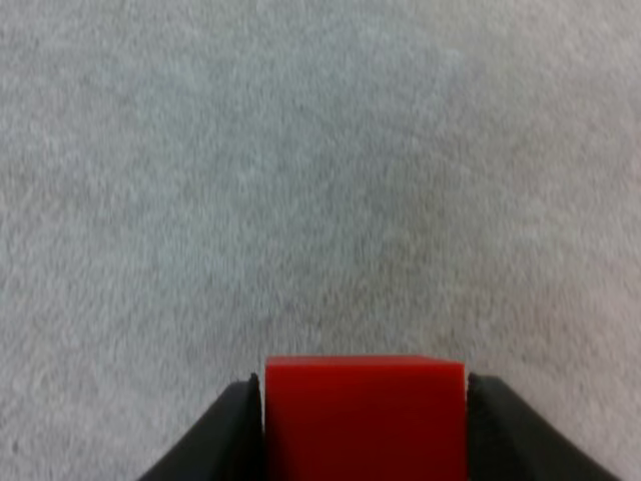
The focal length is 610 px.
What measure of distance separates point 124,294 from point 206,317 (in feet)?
0.127

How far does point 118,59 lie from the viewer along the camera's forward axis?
0.990 feet

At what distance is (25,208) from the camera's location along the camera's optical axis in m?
0.284

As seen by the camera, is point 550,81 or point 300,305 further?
point 550,81

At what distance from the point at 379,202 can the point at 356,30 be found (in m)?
0.091

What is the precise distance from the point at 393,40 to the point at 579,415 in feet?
0.660

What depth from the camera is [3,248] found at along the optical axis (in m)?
0.279

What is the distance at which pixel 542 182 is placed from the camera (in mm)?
299

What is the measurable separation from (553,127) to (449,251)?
83mm

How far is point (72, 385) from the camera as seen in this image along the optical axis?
26.9 centimetres

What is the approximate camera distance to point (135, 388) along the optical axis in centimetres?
27.1

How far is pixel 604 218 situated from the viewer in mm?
297

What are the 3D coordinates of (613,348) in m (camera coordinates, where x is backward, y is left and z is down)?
(-0.285, -0.132, 0.045)

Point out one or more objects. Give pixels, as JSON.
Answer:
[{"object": "red cube", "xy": [366, 415]}]

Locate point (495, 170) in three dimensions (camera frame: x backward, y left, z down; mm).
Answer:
(-300, -82, -39)

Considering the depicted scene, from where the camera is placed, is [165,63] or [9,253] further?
[165,63]

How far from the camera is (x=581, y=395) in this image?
28.0 centimetres
